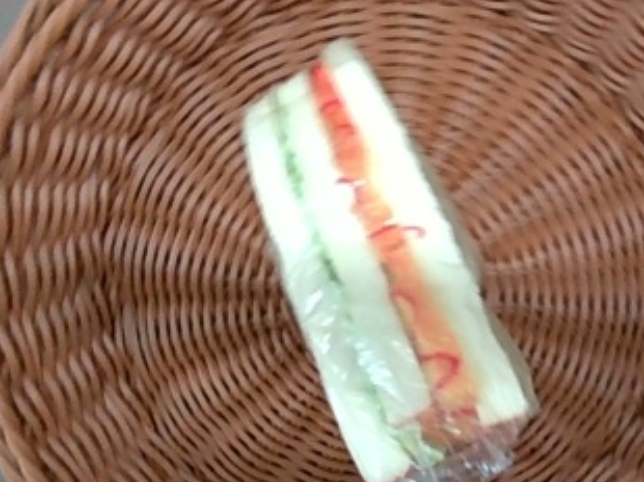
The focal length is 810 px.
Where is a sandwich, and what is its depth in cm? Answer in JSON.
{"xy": [379, 283], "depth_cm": 21.6}
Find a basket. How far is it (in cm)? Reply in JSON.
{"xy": [77, 314], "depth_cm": 30.5}
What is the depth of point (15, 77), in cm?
25.4
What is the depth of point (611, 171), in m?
0.298
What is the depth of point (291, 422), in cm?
31.8
